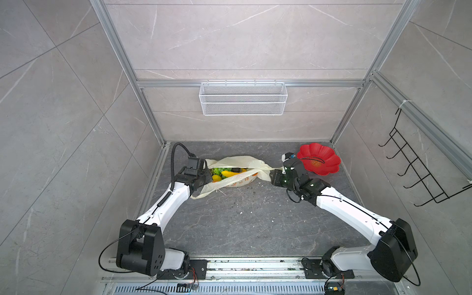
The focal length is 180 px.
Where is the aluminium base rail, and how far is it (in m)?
(285, 276), 0.742 m
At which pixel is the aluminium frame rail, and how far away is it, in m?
(114, 37), 0.766 m
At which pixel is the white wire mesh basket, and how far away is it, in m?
(214, 101), 0.955 m
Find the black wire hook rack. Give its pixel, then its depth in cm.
(411, 158), 72.2 cm
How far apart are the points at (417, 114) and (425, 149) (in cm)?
13.3
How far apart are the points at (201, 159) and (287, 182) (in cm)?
34.0
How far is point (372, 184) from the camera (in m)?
0.957
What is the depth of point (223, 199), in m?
0.957
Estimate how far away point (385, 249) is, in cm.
40.9
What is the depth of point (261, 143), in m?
1.216
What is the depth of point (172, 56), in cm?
83.9
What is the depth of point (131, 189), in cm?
93.1
